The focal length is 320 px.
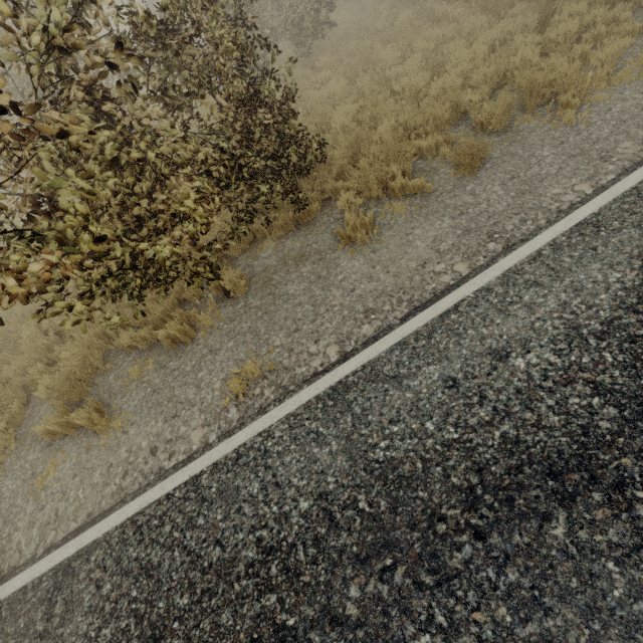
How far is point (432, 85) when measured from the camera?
6.80 metres

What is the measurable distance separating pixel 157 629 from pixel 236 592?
77 centimetres

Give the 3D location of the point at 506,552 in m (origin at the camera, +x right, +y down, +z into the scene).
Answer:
(1.30, 1.61, 2.25)

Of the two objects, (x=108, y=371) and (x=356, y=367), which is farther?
(x=108, y=371)

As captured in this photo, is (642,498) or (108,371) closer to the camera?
(642,498)

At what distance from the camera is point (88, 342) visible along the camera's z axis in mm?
5617

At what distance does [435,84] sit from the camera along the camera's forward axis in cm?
677

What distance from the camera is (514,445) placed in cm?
262

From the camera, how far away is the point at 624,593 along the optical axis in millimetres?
1955

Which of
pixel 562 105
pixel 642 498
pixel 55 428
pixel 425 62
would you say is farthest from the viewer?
pixel 425 62

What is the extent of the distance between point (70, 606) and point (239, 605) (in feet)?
6.16

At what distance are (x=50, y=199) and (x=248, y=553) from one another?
12.2 feet

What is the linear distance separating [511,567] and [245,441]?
2565 millimetres

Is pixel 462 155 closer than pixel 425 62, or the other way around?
pixel 462 155

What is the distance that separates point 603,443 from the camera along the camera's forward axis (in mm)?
2428

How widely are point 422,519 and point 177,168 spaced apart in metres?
4.66

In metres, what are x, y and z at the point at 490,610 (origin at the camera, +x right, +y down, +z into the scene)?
(1.11, 1.89, 2.10)

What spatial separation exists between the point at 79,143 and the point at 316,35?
13.0 m

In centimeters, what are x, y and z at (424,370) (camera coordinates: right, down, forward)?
(106, 50, 332)

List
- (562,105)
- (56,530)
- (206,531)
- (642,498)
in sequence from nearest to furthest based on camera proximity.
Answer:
1. (642,498)
2. (206,531)
3. (56,530)
4. (562,105)

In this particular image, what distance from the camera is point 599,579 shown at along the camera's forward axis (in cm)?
202

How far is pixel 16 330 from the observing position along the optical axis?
689 centimetres

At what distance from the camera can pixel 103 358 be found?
568cm
